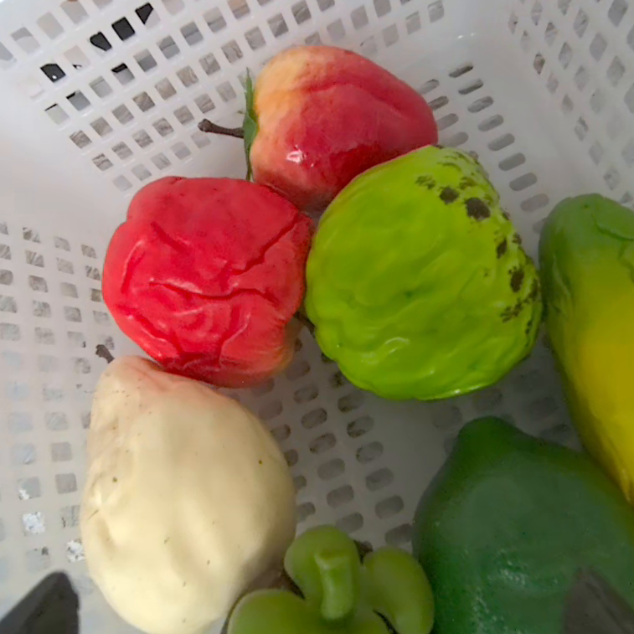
Prompt: If a vertical crop line were drawn between the red fruit at x=208, y=250 and the green fruit at x=420, y=271, which side, right or left, should you keep to retain the green fruit at x=420, y=271?
Response: right

Prompt: If a tool must reach the red fruit at x=208, y=250 from the side facing the green fruit at x=420, y=271, is that right or left, from the camera's view?
Response: right

